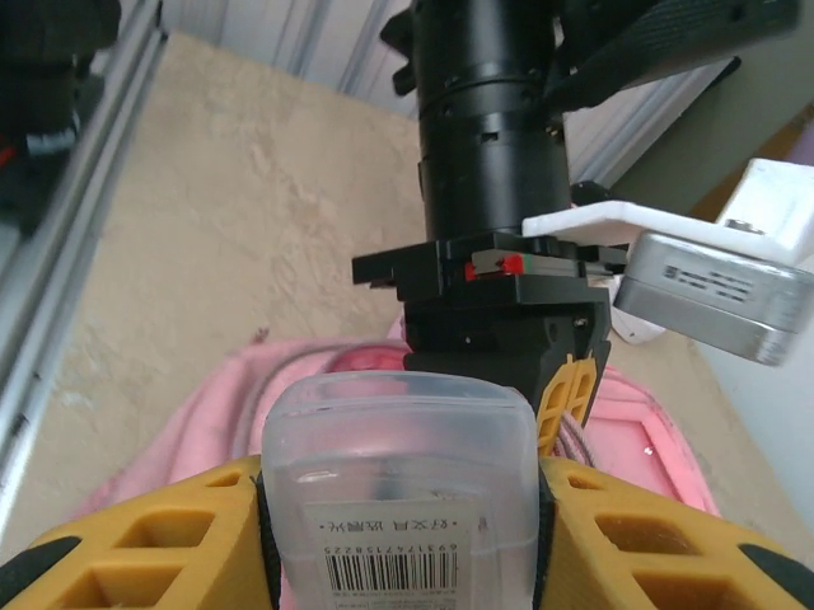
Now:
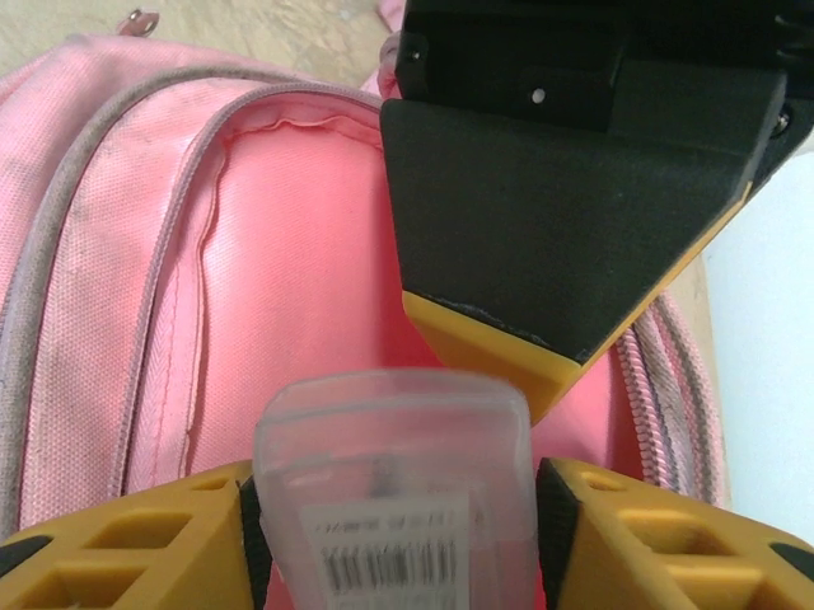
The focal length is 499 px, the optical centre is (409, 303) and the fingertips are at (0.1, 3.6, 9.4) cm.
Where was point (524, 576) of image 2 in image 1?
[524, 585]
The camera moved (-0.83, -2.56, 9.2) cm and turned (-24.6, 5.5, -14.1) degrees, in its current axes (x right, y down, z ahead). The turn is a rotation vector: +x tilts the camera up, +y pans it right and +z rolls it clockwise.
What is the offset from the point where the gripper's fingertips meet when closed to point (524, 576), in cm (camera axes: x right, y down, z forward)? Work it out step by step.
Match in image 1: (524, 585)
Lens distortion: small
Without the rotation = (524, 585) rotated by (24.6, -5.5, 14.1) degrees = (425, 356)
Parallax in y = 356 - 576 = -220 px
Pixels from centre = 356 - 303 = 53 px
Depth = (focal length * move down - pixels from centre * move ahead) / parallax = (499 * (-2.56) - 53 * 9.2) / (-220) = (-1277.44 - 487.6) / (-220) = -1765.04 / (-220) = 8.0 cm
Right of the camera = (x - centre x) * depth / focal length = (524 - 409) * 8.0 / 499 = 1.8 cm
Down from the camera = (y - centre y) * depth / focal length = (576 - 303) * 8.0 / 499 = 4.4 cm
Offset = (right, down, depth) - fingertips = (1.8, 4.4, 8.0) - (0.1, 3.6, 9.4) = (1.7, 0.8, -1.4) cm
Between the fingers? yes
